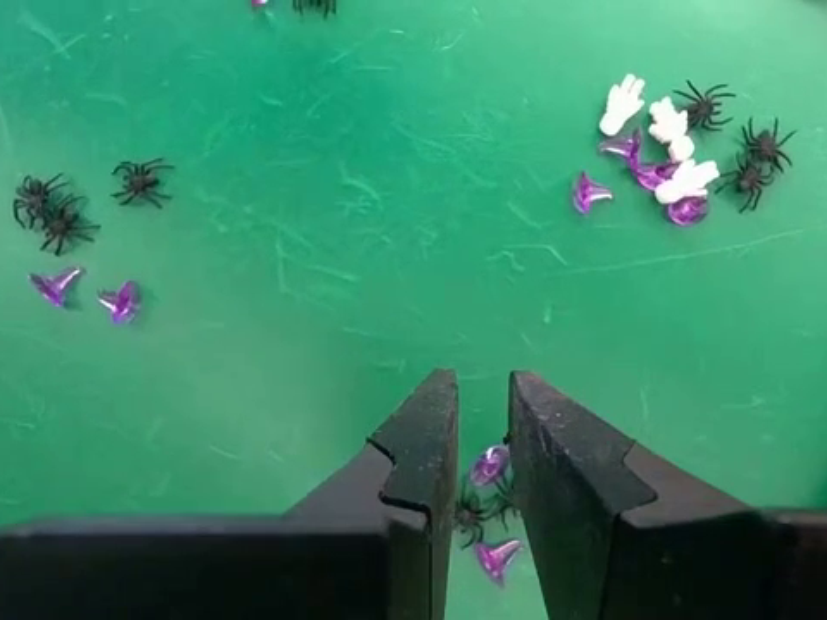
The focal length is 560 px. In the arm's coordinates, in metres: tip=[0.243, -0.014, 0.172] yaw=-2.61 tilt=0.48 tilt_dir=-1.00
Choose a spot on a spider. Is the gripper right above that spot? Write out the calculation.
Spider: pixel (472, 514)
Where the gripper would land: (467, 386)
Error right in the picture ≈ 0.002 m
Error up in the picture ≈ -0.064 m
Picture right, in the arm's axes = (cos(yaw), sin(yaw)) = (cos(-2.61), sin(-2.61)) = (-0.862, -0.507)
Picture up, in the arm's axes = (-sin(yaw), cos(yaw)) = (0.507, -0.862)
Move = error right * picture right + error up * picture up = 0.002 * (-0.862, -0.507) + (-0.064) * (0.507, -0.862) = (-0.034, 0.054) m
Goal = tip + move = (0.243, -0.014) + (-0.034, 0.054) = (0.209, 0.040) m
Length of the move = sqrt((-0.034)^2 + 0.054^2) = 0.064 m
Lined up (within 0.02 m)? 0.064 >= 0.02, so no
